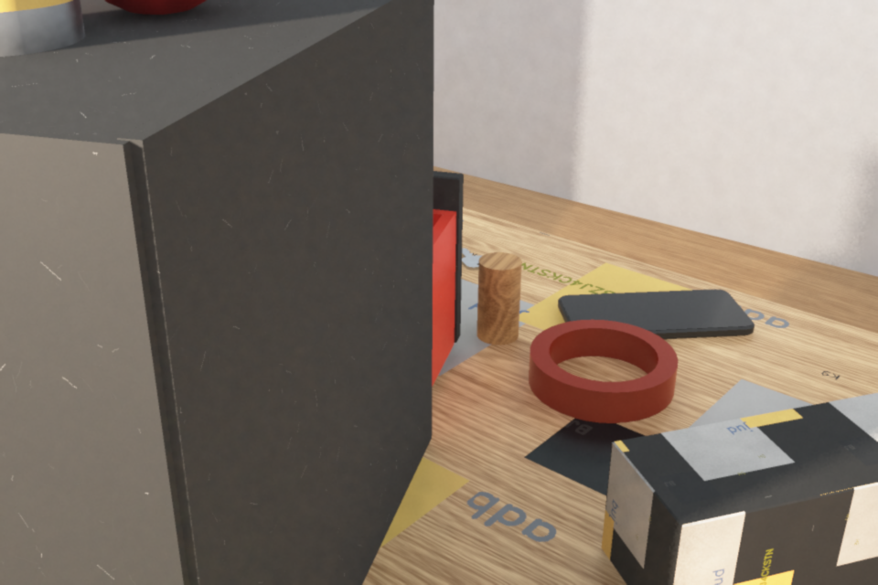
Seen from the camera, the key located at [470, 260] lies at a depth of 885 millimeters.
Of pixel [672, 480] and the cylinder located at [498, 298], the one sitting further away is the cylinder located at [498, 298].
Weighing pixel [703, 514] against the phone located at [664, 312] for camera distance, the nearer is pixel [703, 514].
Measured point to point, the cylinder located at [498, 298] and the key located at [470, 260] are 156 millimeters apart.
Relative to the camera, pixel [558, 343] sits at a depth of 717 millimeters.
